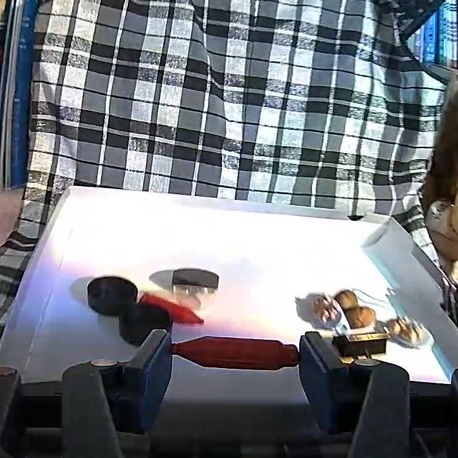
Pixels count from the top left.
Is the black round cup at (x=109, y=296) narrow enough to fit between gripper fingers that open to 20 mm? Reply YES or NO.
NO
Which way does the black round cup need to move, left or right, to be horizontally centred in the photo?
right
